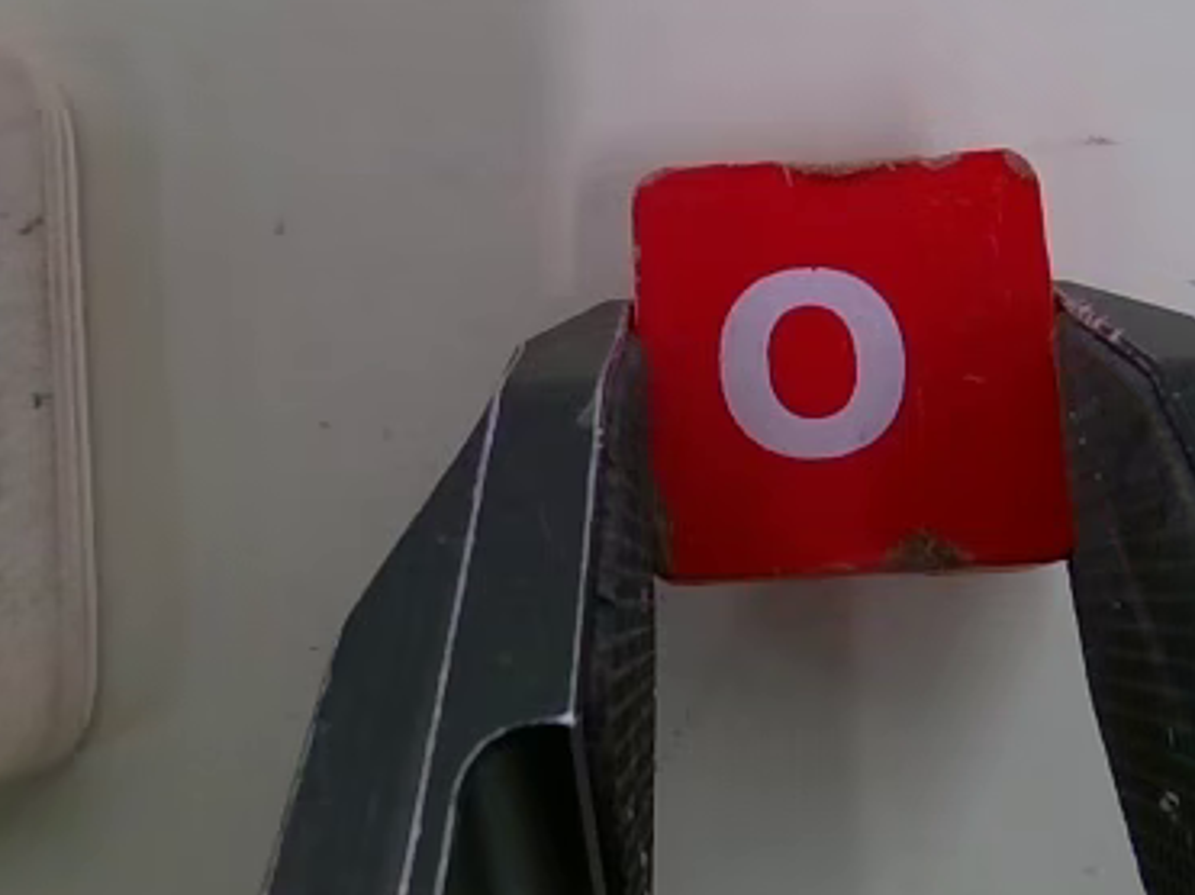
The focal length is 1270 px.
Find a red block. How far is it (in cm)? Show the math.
Position in the image: (848, 365)
Edges: (839, 171), (860, 570)
Size in pixels = sqrt((860 - 839)**2 + (570 - 171)**2) = 400 px
True size ~ 3.1 cm
Depth = focal length * true size / size in pixels = 1270 * 3.1 / 400 = 9.8 cm
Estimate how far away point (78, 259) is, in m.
0.099
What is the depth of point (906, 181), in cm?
10.2
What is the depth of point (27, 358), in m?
0.095
